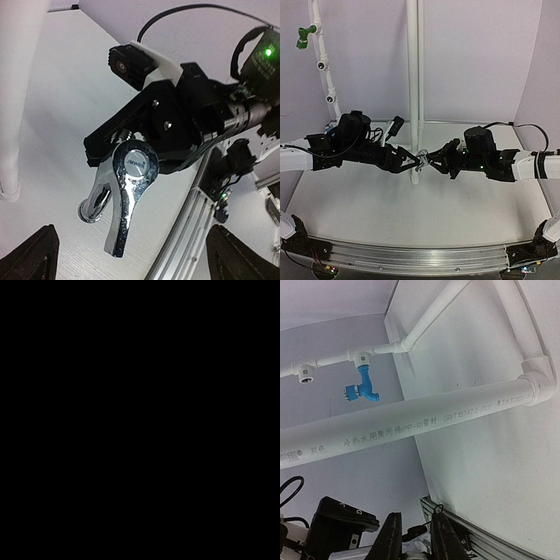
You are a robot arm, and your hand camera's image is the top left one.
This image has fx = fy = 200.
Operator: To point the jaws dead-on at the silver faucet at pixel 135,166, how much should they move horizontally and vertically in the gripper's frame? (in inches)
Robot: 0.0 inches to the left and 1.0 inches up.
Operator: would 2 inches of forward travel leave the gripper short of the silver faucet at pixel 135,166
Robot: no
